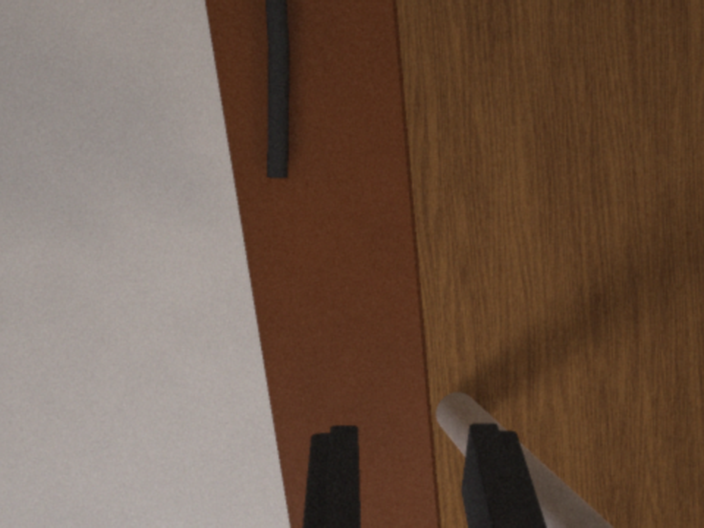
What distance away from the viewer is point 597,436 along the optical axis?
1.204 m

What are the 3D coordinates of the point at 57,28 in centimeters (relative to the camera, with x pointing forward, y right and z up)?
(16.4, -9.0, 7.2)

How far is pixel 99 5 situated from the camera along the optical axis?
16.5 cm

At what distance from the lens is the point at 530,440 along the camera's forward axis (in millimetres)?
1179

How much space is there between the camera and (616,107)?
1.137 m

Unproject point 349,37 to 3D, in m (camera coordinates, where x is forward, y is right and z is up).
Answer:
(0.178, -0.001, 0.076)

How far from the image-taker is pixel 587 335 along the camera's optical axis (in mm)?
1176

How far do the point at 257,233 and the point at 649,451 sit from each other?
4.426 ft

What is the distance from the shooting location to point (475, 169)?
1.102 meters

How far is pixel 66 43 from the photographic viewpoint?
16.5 centimetres

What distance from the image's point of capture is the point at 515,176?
1.116 m

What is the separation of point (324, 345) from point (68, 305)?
0.276ft

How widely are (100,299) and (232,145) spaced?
6.6cm

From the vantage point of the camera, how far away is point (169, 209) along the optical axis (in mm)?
174

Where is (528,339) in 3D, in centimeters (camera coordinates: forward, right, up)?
(115.6, 38.5, -16.4)

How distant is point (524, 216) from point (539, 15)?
16.25 inches
